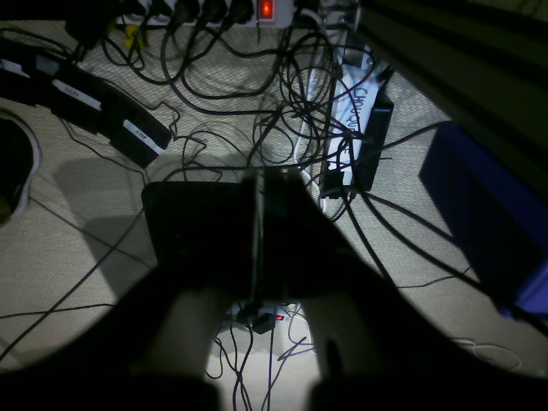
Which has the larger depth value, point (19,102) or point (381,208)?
point (381,208)

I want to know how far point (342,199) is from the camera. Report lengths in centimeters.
81.1cm

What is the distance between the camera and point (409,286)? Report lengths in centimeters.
103.2cm

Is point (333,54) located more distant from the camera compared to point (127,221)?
no

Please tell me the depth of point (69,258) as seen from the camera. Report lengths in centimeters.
94.2cm

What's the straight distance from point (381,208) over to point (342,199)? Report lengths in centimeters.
11.8cm

